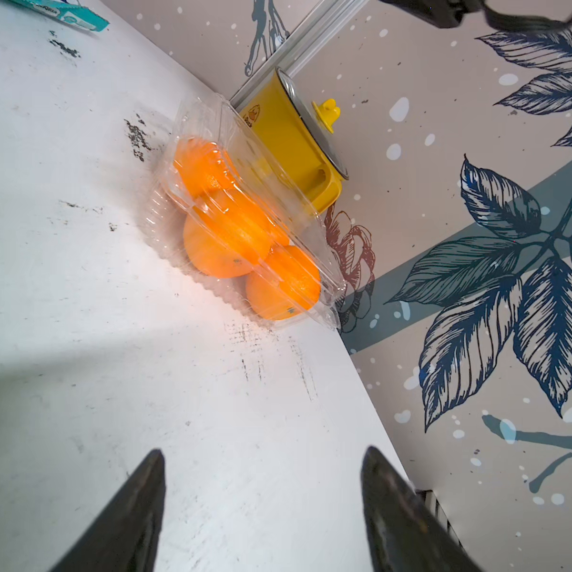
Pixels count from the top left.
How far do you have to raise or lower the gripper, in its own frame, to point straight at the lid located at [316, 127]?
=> 6.5 cm up
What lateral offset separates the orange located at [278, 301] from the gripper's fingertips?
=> 1.5 cm to the right
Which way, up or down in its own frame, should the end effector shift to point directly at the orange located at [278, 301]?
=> down
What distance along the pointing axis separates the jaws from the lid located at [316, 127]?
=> 37.4 cm
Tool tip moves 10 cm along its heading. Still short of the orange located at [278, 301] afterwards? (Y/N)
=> Y
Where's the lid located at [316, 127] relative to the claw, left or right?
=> right
